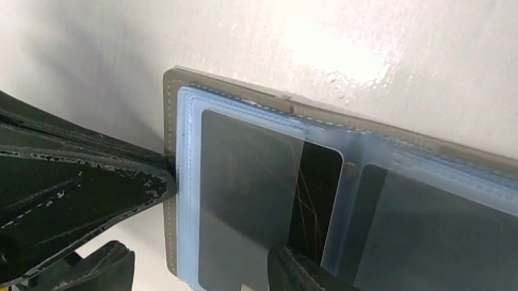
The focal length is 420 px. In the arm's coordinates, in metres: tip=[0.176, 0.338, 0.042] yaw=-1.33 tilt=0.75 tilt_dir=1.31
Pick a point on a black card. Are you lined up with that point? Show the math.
Black card: at (319, 191)
Spot straight below the gripper: (231, 227)
Gap right in the image ~ 0.031 m
Gap up in the image ~ 0.027 m
Image right, in the arm's axes = (cos(yaw), sin(yaw)) = (cos(-1.33), sin(-1.33)) = (0.238, -0.971)
Image up, in the arm's axes = (-sin(yaw), cos(yaw)) = (0.971, 0.238)
Move = gap right * image right + gap up * image up = 0.031 * (0.238, -0.971) + 0.027 * (0.971, 0.238) = (0.034, -0.024) m
New position = tip + move = (0.176, 0.338) + (0.034, -0.024) = (0.210, 0.314) m
Length of the move = sqrt(0.034**2 + (-0.024)**2) = 0.042 m
Lined up (within 0.02 m)? 0.042 >= 0.02, so no
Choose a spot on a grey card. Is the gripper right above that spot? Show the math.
Grey card: at (238, 212)
Spot straight below the gripper: (231, 227)
Gap right in the image ~ 0.002 m
Gap up in the image ~ 0.008 m
Image right, in the arm's axes = (cos(yaw), sin(yaw)) = (cos(-1.33), sin(-1.33)) = (0.238, -0.971)
Image up, in the arm's axes = (-sin(yaw), cos(yaw)) = (0.971, 0.238)
Move = gap right * image right + gap up * image up = 0.002 * (0.238, -0.971) + 0.008 * (0.971, 0.238) = (0.008, 0.000) m
New position = tip + move = (0.176, 0.338) + (0.008, 0.000) = (0.184, 0.338) m
Length of the move = sqrt(0.008**2 + 0.000**2) = 0.008 m
Lined up (within 0.02 m)? 0.008 < 0.02, so yes
